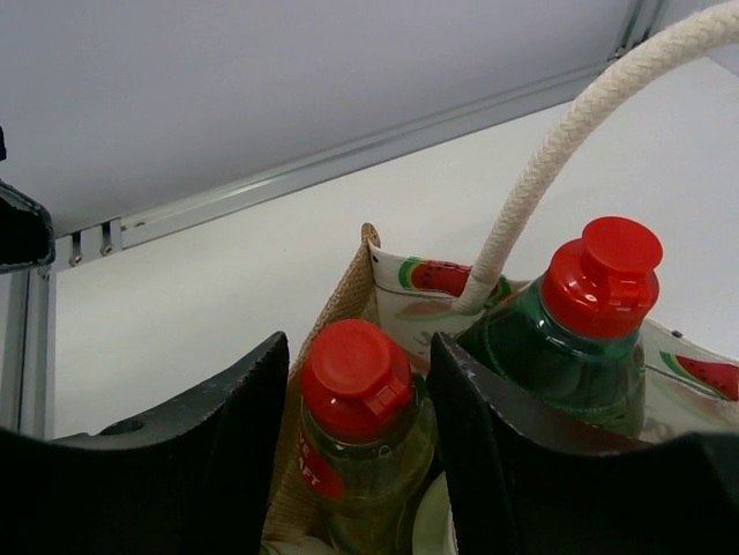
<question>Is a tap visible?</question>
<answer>no</answer>
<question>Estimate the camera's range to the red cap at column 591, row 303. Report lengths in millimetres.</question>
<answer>The depth is 123 mm.</answer>
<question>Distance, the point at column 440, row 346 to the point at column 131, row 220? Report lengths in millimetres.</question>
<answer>Roughly 416 mm.</answer>
